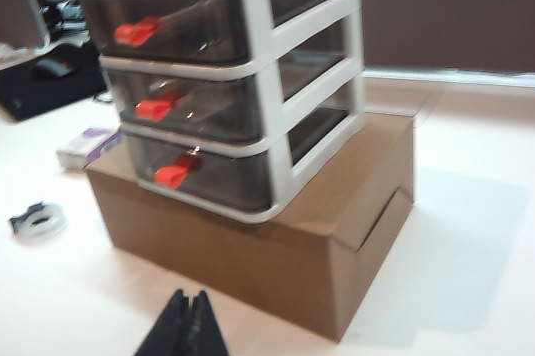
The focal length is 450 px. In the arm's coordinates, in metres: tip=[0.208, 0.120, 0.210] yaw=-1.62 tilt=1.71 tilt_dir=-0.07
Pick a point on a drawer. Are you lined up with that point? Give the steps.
Drawer: pixel (229, 74)
Where the gripper would land if lowered straight down: below the image
Offset right in the image ≈ 0.003 m
Offset up in the image ≈ 0.170 m
Image right, in the arm's axes = (cos(yaw), sin(yaw)) = (cos(-1.62), sin(-1.62)) = (-0.049, -0.999)
Image up, in the arm's axes = (-sin(yaw), cos(yaw)) = (0.999, -0.049)
Move = offset right × image right + offset up × image up = 0.003 × (-0.049, -0.999) + 0.170 × (0.999, -0.049) = (0.170, -0.011) m
New position = tip + move = (0.208, 0.120) + (0.170, -0.011) = (0.378, 0.109) m
Distance to move = √(0.170² + (-0.011)²) = 0.170 m
Lined up (within 0.02 m)? 0.170 ≥ 0.02, so no
